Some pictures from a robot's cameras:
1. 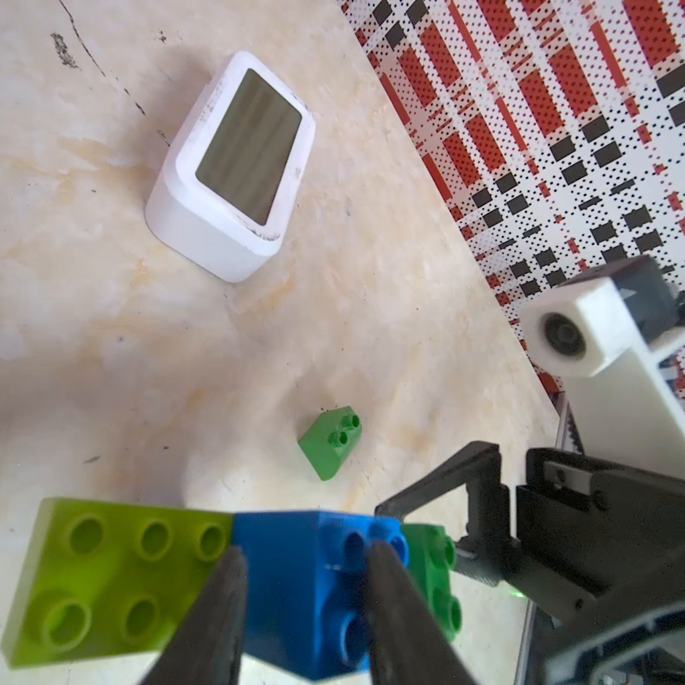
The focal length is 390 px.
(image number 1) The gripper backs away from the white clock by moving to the right.
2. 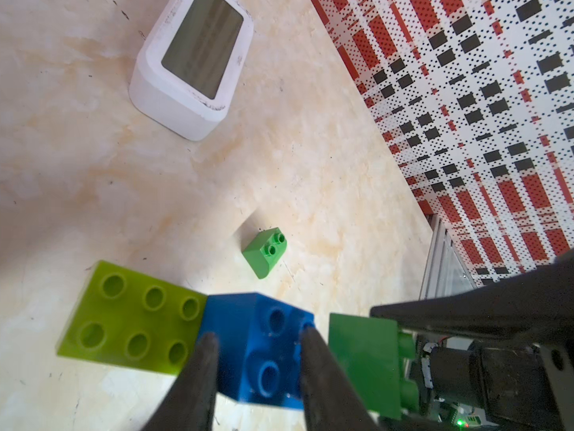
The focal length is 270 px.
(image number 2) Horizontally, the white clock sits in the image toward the left.
